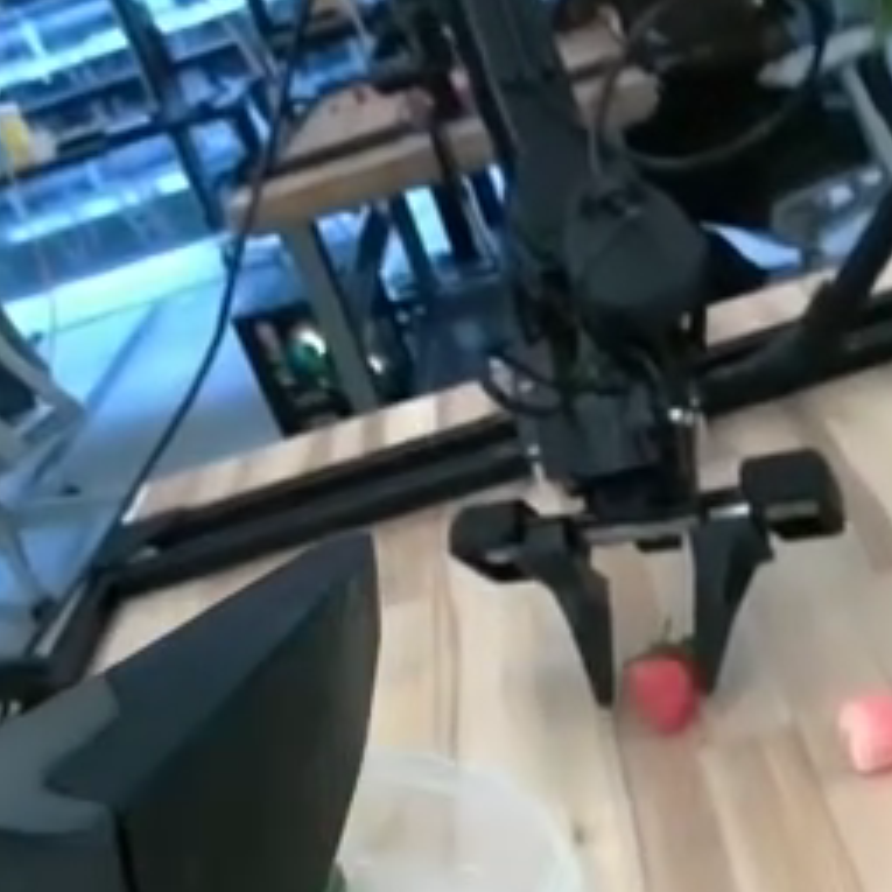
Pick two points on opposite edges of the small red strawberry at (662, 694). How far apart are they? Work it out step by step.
Physical size: about 3.8 cm
Edge pixels: (651, 649), (672, 734)
Size in the image = sqrt((672 - 651)^2 + (734 - 649)^2) = 88 px
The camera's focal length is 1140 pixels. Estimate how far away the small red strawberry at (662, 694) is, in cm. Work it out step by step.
Distance = focal length * physical size / size in the image = 1140 * 3.8 / 88 = 49.2 cm
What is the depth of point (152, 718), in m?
0.07
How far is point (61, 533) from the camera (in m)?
2.93
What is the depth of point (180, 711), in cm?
6.9
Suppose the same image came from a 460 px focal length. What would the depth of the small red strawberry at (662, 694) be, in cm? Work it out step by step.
Distance = focal length * physical size / size in the image = 460 * 3.8 / 88 = 19.9 cm
